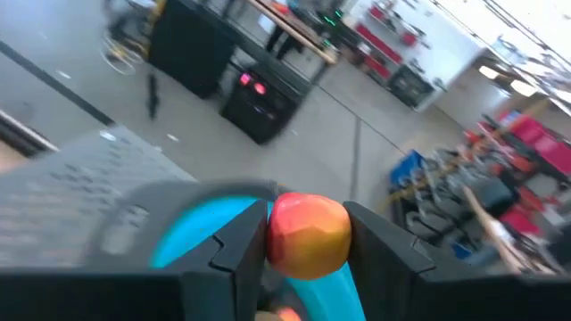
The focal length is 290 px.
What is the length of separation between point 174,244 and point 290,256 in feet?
0.426

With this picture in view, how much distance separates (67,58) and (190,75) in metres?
0.819

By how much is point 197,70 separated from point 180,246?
238.4 centimetres

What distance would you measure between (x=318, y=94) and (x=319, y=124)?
96.9 cm

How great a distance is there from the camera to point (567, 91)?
164.35 inches

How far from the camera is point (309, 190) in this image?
2.426 m

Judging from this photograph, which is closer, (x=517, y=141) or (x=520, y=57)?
(x=517, y=141)

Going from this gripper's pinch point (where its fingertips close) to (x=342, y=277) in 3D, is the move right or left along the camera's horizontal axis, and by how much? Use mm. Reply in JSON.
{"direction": "right", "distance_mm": 42}

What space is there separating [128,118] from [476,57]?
543.0cm

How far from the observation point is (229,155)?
2153 millimetres

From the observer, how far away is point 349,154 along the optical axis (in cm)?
343.9

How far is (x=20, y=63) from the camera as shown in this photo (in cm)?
165.0

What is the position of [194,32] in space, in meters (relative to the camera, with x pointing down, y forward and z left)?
(-0.992, 2.201, 0.675)

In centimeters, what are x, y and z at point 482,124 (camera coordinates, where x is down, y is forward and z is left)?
(-37.9, 287.5, -199.6)

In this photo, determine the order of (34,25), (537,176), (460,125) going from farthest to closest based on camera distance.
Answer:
(460,125) > (537,176) > (34,25)

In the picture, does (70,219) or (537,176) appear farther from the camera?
(537,176)

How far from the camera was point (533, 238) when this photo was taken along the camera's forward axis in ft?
6.082

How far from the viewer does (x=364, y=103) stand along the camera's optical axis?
5.107 meters

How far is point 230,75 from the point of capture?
2.635m

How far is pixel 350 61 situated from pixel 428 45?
137.1cm

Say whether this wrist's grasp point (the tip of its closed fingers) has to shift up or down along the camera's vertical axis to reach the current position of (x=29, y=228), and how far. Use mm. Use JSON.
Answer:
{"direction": "down", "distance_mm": 28}

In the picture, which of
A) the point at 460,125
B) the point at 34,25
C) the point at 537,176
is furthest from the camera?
the point at 460,125

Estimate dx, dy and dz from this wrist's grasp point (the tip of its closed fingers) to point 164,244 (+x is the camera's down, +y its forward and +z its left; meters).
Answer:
(0.032, 0.068, 0.083)

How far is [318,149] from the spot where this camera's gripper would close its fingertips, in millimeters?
2974

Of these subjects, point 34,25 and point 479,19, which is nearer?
point 34,25

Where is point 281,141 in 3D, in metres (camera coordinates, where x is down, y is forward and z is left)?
(-0.197, 2.745, 0.016)

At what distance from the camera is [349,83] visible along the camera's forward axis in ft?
17.384
